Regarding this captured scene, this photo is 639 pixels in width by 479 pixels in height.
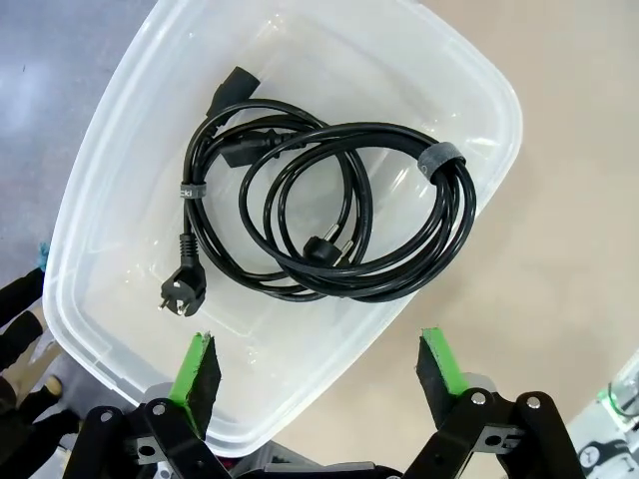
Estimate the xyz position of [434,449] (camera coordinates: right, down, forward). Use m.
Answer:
(0.028, 0.049, 0.074)

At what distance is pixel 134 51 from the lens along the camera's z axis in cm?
16.6

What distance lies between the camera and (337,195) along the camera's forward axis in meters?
0.284

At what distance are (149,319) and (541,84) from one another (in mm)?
420

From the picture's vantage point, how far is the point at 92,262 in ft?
0.856

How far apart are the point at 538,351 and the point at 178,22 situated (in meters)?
0.429

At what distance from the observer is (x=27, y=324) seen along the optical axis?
1018 millimetres

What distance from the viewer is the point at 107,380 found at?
0.784 feet

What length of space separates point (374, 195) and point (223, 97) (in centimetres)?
13.9

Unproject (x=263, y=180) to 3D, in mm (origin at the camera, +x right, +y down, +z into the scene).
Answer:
(-44, -53, 285)

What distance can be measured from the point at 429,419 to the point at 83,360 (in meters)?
0.356

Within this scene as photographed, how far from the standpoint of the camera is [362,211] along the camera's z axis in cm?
25.0

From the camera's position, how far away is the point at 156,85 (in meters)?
0.202

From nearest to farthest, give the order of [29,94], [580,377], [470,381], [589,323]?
[470,381] < [589,323] < [580,377] < [29,94]

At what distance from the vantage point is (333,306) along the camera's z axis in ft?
1.041

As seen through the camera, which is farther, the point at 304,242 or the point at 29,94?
the point at 29,94

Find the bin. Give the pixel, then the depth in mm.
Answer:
(479, 90), 163 mm

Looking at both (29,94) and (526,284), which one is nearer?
(526,284)
